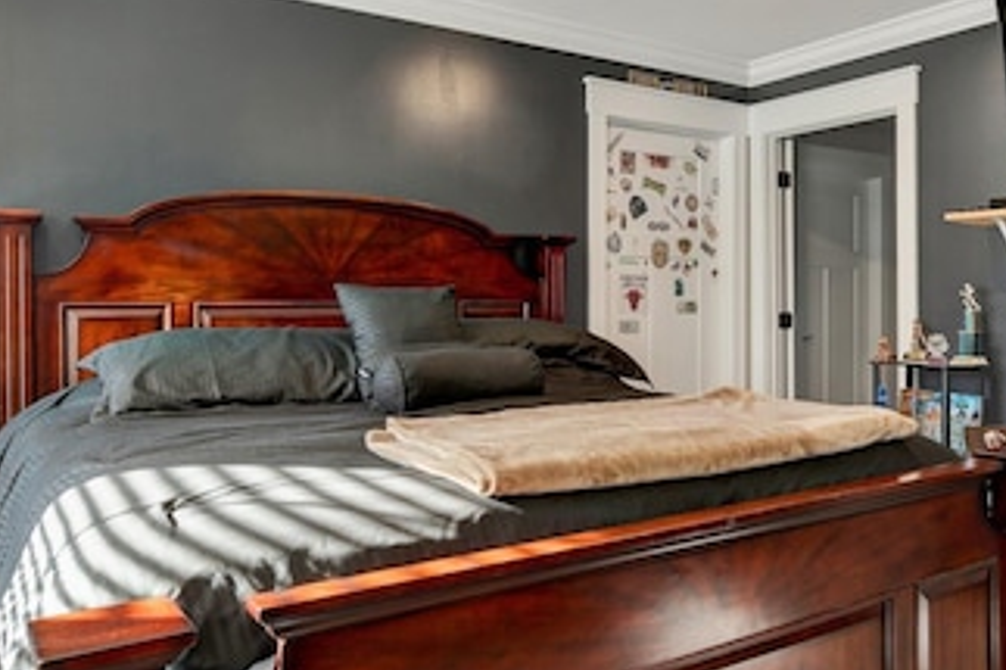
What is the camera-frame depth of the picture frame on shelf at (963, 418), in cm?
389.6
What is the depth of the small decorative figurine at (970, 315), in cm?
383.8
